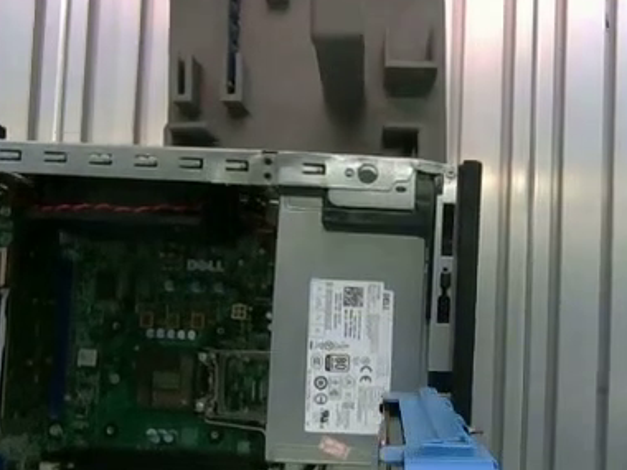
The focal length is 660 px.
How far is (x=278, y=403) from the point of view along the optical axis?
329mm

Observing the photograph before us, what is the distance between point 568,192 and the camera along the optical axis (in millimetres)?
488

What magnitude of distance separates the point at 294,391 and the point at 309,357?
0.02 m

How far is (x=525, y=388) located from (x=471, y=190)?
22.0cm

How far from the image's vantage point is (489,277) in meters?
0.48

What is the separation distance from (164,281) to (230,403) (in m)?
0.10

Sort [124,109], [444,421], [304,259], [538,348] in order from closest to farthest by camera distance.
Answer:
[444,421], [304,259], [538,348], [124,109]

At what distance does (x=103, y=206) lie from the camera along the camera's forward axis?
0.34 meters

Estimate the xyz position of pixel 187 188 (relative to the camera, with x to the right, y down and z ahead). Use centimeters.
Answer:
(-6.4, -2.3, 34.9)

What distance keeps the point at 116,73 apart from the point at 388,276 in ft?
1.00

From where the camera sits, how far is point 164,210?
1.135 feet

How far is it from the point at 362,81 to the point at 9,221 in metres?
0.27

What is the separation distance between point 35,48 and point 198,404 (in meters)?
0.30

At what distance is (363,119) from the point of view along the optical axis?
500 mm

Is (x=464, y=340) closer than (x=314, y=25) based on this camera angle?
Yes

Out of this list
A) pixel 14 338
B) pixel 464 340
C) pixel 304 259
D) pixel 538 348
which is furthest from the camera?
pixel 538 348

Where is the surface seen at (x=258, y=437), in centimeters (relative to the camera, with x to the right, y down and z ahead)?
(-4.0, 14.6, 46.6)

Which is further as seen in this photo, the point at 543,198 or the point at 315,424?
the point at 543,198

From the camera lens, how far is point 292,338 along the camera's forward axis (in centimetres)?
33.3

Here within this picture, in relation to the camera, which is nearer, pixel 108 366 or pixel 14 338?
pixel 14 338

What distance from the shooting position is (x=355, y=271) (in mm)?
335

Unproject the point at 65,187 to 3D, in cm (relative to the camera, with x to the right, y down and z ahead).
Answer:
(-12.4, -2.3, 35.1)

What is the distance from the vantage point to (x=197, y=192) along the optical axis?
351 mm
